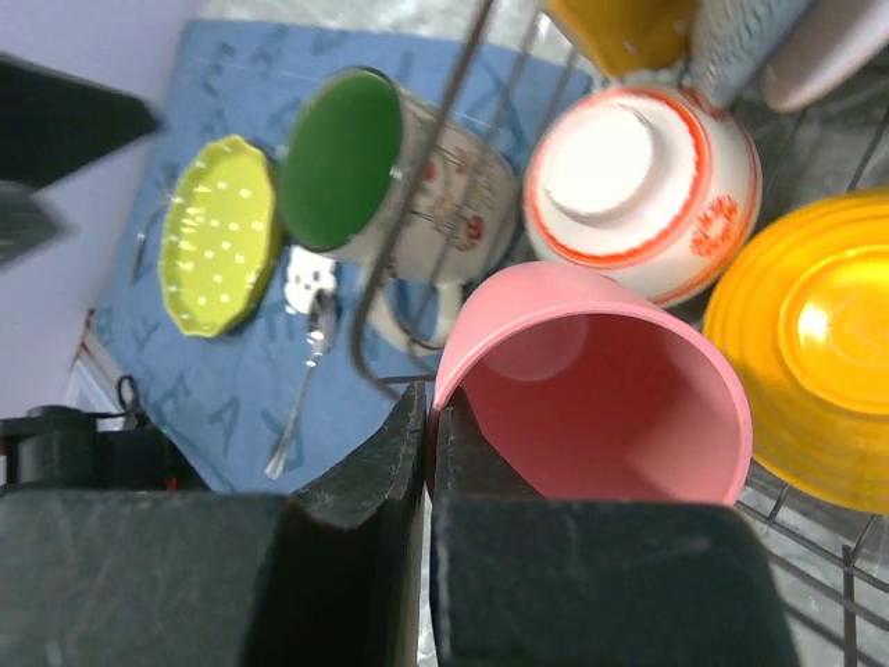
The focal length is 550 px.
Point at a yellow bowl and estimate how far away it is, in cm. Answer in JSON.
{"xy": [798, 311], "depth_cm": 19.0}
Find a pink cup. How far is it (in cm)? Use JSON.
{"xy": [597, 392], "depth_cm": 18.9}
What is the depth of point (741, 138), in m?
0.236
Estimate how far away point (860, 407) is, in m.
0.175
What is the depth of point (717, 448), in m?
0.131
